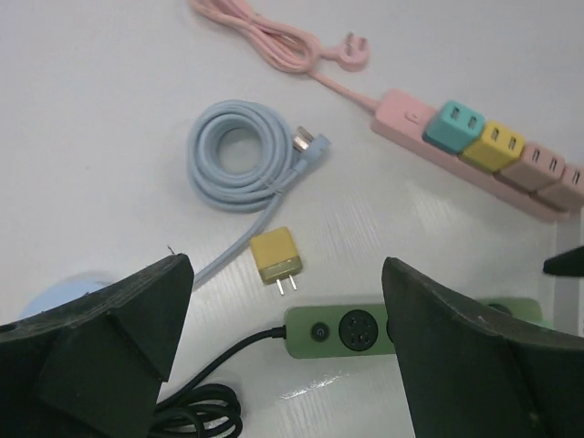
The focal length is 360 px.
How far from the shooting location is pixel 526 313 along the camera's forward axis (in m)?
0.341

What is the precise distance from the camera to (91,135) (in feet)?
1.250

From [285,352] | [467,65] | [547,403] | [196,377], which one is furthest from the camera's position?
[467,65]

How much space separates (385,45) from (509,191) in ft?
0.733

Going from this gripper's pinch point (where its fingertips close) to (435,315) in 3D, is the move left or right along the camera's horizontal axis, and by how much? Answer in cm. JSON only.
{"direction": "right", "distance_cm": 4.0}

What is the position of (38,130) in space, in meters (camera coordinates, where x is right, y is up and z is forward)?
(-0.276, 0.098, 0.378)

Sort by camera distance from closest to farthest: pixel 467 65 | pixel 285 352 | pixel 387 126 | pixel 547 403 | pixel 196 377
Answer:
1. pixel 547 403
2. pixel 196 377
3. pixel 285 352
4. pixel 387 126
5. pixel 467 65

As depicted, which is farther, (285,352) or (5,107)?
(5,107)

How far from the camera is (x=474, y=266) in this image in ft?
1.235

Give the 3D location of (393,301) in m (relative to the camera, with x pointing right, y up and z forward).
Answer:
(0.035, -0.028, 0.128)

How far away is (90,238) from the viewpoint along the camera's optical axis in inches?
14.06

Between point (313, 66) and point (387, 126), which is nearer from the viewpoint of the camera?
point (387, 126)

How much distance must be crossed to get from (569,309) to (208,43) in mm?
485

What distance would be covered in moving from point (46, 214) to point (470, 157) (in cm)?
43.5

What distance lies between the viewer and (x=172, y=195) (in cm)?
37.2

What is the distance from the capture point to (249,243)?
366 millimetres

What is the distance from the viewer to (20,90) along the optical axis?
0.387 meters

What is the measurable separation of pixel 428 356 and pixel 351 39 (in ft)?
1.295

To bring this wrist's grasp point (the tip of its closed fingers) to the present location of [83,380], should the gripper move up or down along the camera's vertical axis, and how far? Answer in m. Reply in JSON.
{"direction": "down", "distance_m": 0.017}

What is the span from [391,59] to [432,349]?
413mm

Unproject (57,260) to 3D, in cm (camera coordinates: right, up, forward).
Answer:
(-23.7, -3.8, 35.1)

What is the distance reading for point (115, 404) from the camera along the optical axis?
3.49 inches

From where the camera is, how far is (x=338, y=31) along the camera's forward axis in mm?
430

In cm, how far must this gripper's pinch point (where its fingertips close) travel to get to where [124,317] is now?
7.0

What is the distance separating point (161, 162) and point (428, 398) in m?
0.354

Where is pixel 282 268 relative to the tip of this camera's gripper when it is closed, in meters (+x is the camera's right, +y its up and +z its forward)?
(-0.008, -0.027, 0.187)

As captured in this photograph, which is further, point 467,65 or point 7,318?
point 467,65
